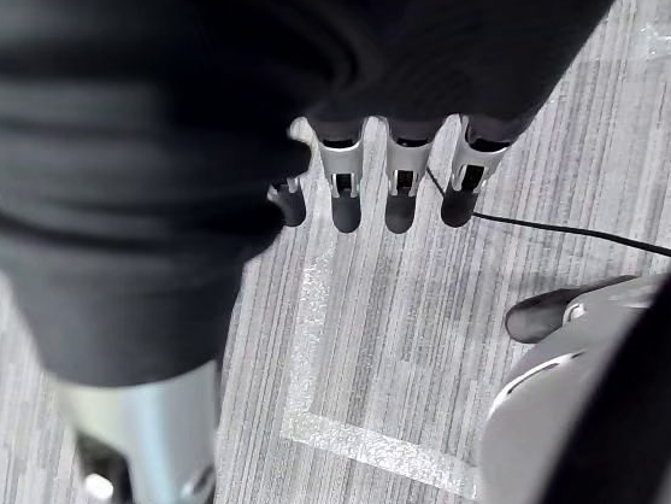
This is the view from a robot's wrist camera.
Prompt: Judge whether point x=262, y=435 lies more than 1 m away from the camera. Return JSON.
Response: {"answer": false}

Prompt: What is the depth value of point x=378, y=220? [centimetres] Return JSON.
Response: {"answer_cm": 57.6}

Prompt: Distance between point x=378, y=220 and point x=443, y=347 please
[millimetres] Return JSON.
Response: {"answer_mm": 218}

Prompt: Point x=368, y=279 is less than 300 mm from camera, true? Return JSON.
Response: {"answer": false}

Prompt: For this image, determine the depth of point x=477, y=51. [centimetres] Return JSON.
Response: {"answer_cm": 7.0}

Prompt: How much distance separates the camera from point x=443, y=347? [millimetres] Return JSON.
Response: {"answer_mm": 527}

